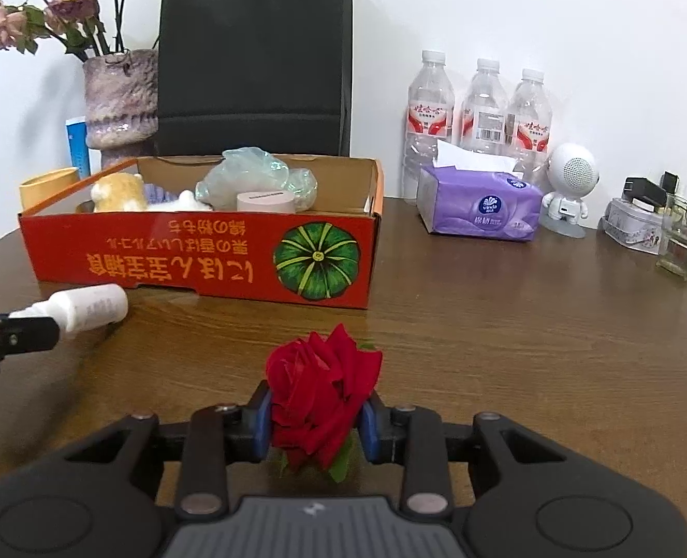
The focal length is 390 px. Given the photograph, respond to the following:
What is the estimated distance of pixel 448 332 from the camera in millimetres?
264

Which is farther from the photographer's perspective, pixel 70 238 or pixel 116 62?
pixel 116 62

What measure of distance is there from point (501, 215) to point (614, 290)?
0.519ft

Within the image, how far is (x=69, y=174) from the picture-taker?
15.86 inches

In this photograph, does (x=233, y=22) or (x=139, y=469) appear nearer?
(x=139, y=469)

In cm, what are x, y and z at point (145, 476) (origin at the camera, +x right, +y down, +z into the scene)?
(-4.1, 4.2, 6.6)

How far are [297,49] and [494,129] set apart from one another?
0.28 metres

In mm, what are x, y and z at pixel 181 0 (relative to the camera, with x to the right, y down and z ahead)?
(-204, -374, 378)

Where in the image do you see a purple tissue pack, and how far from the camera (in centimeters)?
(478, 203), 41.3 centimeters

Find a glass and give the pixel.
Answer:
[683, 244]

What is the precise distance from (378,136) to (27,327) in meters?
0.52

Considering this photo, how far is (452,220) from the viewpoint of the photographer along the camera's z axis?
0.42 meters

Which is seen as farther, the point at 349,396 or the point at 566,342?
the point at 566,342

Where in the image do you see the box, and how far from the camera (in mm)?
[212, 257], 268 mm

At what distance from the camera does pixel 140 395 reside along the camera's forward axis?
188 millimetres

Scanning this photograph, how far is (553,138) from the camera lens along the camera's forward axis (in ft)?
1.66

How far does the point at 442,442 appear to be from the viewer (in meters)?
0.08

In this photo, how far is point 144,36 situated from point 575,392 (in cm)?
75.1

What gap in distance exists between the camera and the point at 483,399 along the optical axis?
205 mm

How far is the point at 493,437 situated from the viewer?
7.8 centimetres
